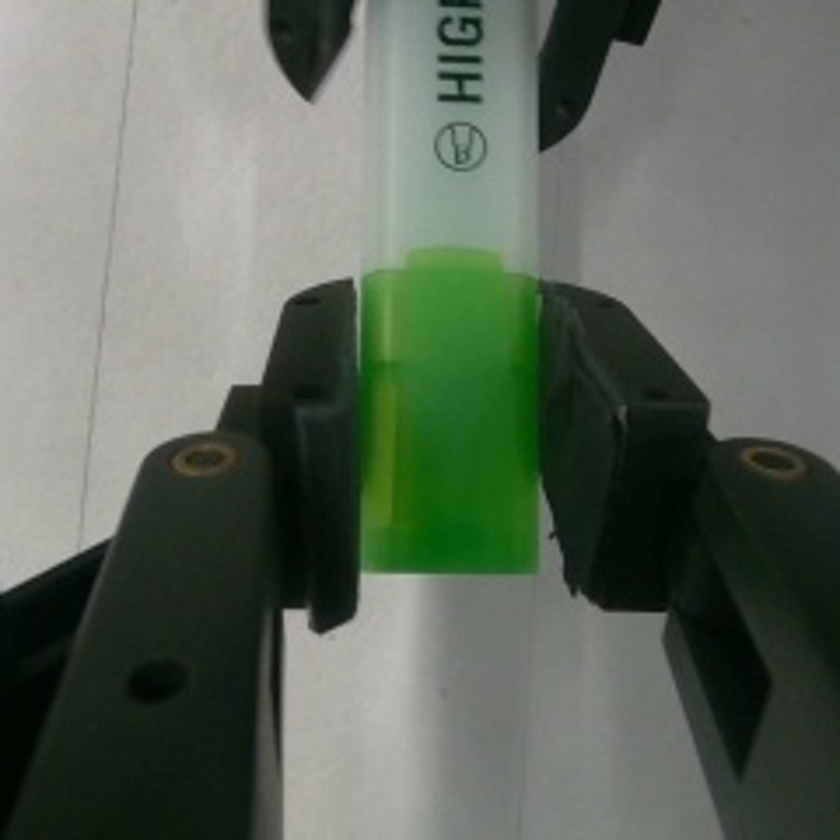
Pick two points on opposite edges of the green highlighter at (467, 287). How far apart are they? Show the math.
True span ~ 2.1 cm
Opposite edges: (362, 287), (537, 287)
Span in the image = 537 - 362 = 175 px
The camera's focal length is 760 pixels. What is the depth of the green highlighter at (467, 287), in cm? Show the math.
Distance = focal length * true span / span in the image = 760 * 2.1 / 175 = 9.1 cm
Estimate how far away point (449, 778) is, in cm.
14.5
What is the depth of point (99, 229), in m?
0.16
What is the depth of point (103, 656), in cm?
5.5
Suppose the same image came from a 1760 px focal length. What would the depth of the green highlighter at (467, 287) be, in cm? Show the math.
Distance = focal length * true span / span in the image = 1760 * 2.1 / 175 = 21.1 cm
